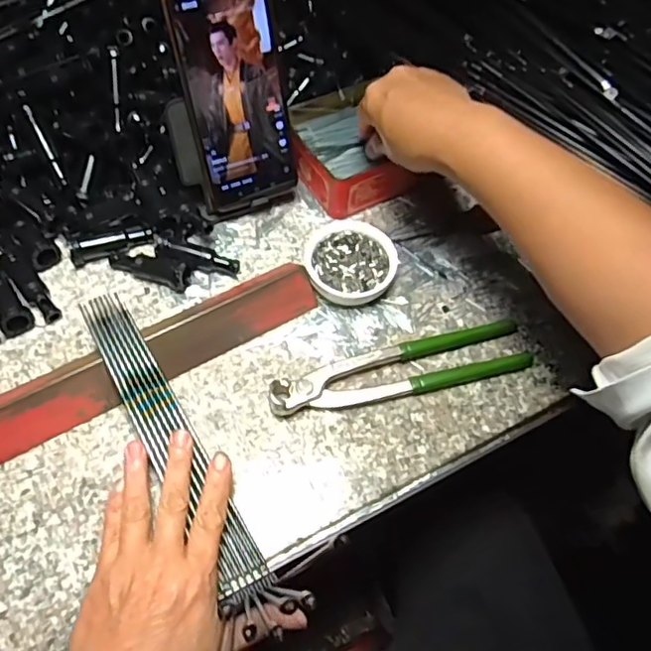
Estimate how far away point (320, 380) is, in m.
0.431
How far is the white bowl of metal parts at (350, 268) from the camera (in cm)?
48.1
